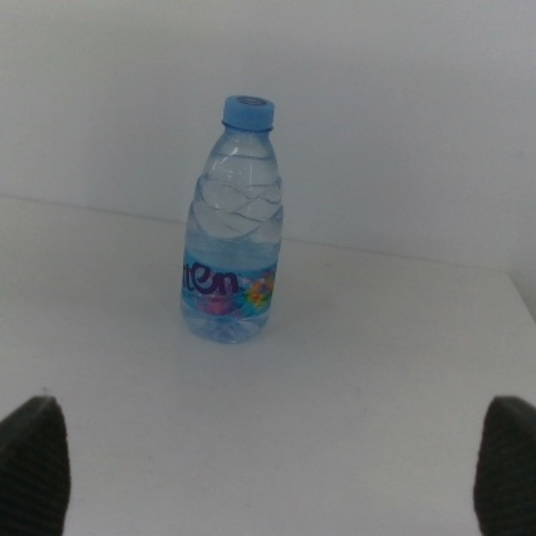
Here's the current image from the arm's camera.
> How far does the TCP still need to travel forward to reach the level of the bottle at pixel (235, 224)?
12.2 in
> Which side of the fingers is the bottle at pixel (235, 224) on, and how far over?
Left 0.4 in
